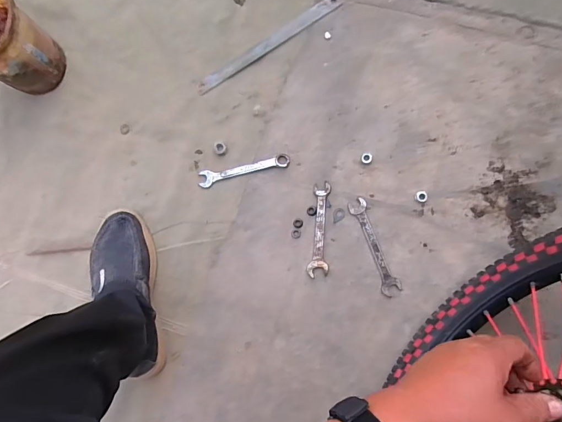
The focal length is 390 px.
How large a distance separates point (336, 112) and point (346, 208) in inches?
6.08

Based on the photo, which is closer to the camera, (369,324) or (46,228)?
(369,324)

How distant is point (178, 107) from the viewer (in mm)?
685

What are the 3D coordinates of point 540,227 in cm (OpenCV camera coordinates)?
(38.5, 2.5, 58.3)

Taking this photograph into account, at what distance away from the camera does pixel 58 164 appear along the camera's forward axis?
2.317 ft

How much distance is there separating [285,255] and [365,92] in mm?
290

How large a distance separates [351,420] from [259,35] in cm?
60.0

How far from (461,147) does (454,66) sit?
4.89 inches

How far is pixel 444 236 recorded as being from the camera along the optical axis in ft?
1.98

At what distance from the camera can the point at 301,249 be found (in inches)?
24.88

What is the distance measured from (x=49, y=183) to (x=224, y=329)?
0.41m

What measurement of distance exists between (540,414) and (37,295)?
2.417 ft

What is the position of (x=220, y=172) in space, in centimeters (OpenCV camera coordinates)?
(-10.1, -6.2, 66.3)

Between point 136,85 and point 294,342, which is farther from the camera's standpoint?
point 136,85

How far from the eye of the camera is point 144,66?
692 mm

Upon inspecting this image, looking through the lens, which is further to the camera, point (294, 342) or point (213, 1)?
point (213, 1)

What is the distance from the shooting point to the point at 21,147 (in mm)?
720

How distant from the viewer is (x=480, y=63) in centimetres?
62.0

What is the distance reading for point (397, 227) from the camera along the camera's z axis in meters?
0.62

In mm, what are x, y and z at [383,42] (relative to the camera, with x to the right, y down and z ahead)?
(162, -265, 646)

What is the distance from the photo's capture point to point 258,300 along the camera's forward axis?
24.90 inches
